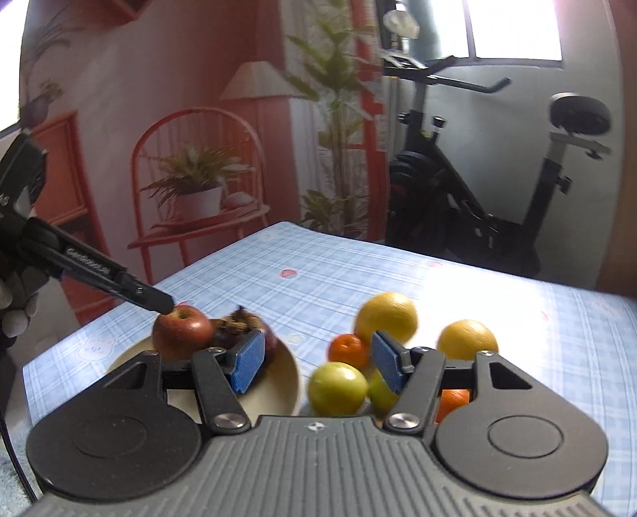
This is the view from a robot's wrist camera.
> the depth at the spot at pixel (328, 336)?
approx. 30.1 centimetres
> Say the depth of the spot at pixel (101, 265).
approx. 16.8 centimetres
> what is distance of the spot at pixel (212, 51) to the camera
approx. 67.5 centimetres
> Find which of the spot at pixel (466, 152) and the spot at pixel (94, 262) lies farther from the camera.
the spot at pixel (466, 152)
